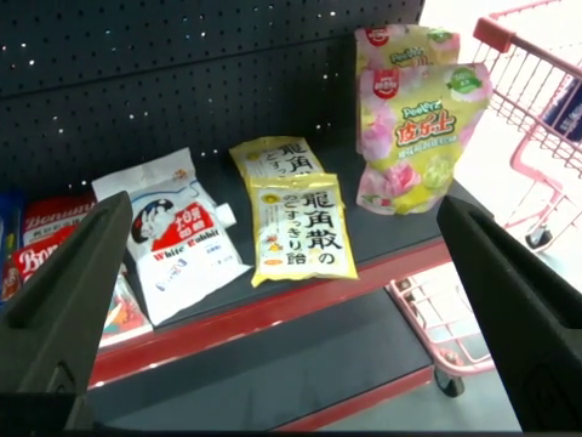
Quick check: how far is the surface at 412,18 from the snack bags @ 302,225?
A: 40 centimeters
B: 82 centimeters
A
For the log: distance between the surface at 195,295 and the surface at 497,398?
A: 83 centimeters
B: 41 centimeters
A
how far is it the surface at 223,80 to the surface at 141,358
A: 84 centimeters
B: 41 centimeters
B
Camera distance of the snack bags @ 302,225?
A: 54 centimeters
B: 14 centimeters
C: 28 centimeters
A
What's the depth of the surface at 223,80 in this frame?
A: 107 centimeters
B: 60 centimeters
B
